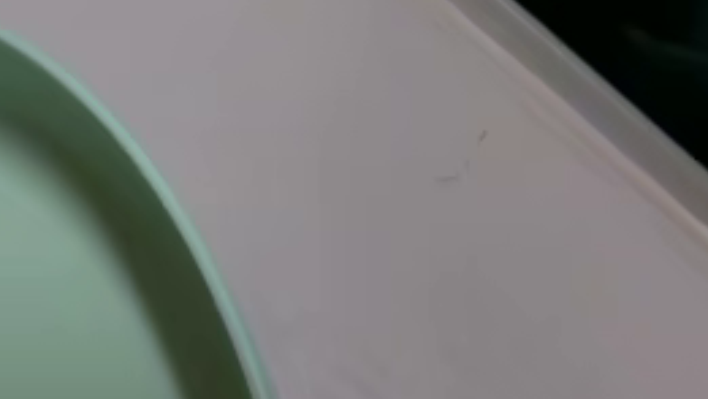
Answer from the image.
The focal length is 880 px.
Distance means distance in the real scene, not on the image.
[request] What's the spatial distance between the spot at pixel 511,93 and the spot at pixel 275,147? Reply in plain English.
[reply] As the crow flies, the spot at pixel 511,93 to the spot at pixel 275,147 is 13.7cm.
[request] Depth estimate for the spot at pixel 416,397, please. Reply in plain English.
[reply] Along the camera's viewing axis, the spot at pixel 416,397 is 53.2cm out.
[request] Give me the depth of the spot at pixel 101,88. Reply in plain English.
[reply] From the lens, the spot at pixel 101,88 is about 52.5cm away.
